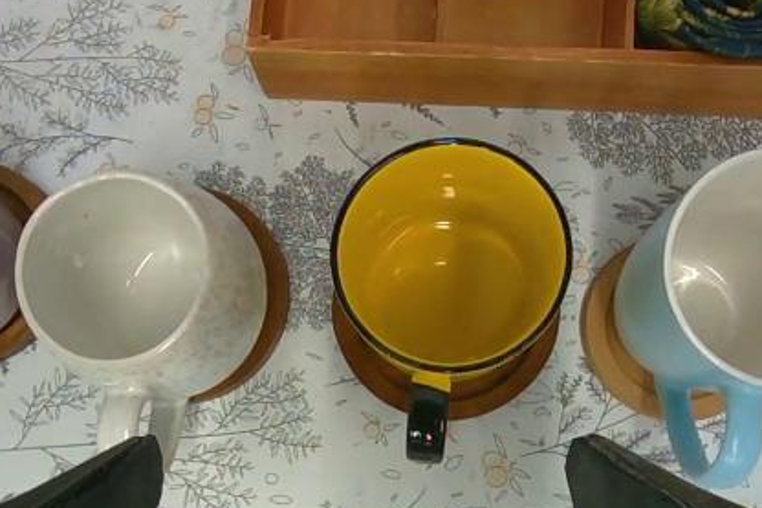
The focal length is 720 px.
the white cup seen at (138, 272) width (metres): 0.089
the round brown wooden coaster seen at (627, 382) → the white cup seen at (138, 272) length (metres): 0.240
